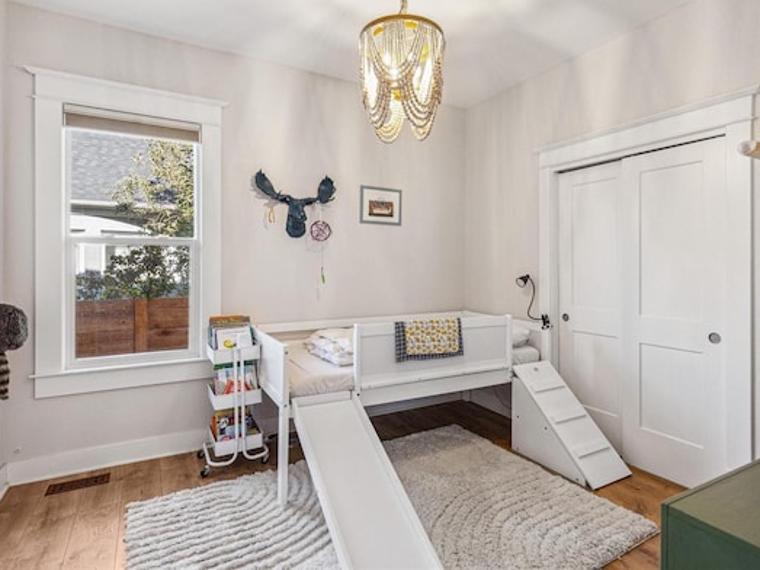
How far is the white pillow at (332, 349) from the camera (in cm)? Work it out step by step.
Endpoints: (305, 345), (353, 346)
True size ≈ 29.9 cm
Size in pixels = √((353 − 305)² + (346 − 345)²) = 48 px
Focal length ≈ 460 px
Distance = focal length × true size ÷ size in pixels = 460 × 29.9 ÷ 48 = 286.5 cm
